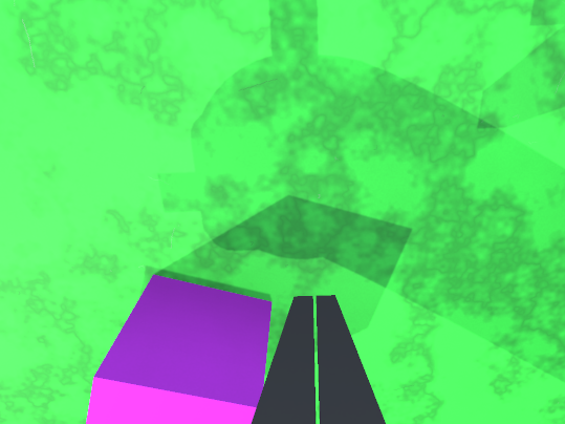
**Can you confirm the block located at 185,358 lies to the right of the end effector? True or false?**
false

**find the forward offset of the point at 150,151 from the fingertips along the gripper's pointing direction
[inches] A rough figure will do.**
approximately 2in

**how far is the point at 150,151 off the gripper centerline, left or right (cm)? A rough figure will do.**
6cm left

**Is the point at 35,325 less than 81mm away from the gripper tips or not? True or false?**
false

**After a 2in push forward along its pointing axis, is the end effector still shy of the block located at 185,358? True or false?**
false

